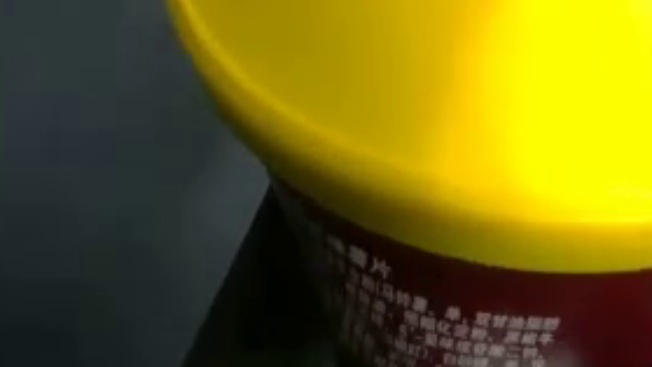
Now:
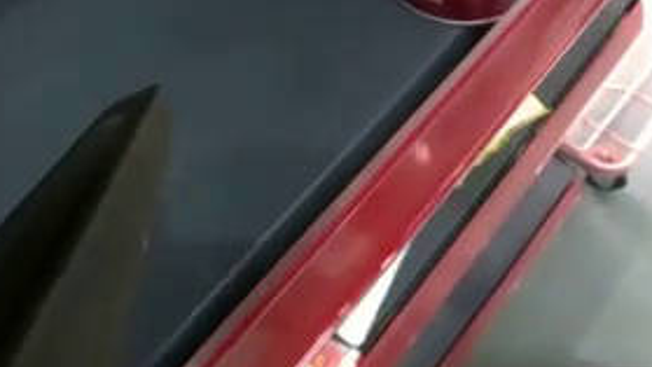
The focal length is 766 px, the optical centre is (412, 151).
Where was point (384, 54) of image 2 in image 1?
out of view
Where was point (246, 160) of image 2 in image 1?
out of view
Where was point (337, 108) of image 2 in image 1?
out of view
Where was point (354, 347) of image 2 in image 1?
out of view
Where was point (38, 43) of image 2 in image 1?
out of view
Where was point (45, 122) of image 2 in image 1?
out of view
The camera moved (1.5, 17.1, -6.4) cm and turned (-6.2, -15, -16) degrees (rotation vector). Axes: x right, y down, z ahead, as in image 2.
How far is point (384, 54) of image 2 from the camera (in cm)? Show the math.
Same point in image 1: out of view, so can't triangulate
Estimated depth: about 29.2 cm
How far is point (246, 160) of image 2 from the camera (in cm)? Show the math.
Same point in image 1: out of view, so can't triangulate
Estimated depth: about 26.6 cm
